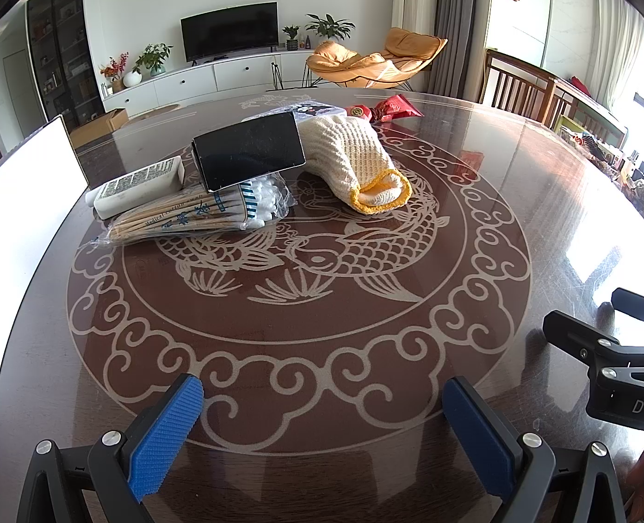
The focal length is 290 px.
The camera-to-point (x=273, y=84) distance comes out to 230 centimeters.
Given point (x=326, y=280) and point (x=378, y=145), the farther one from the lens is point (x=378, y=145).
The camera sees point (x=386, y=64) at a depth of 136 centimeters.
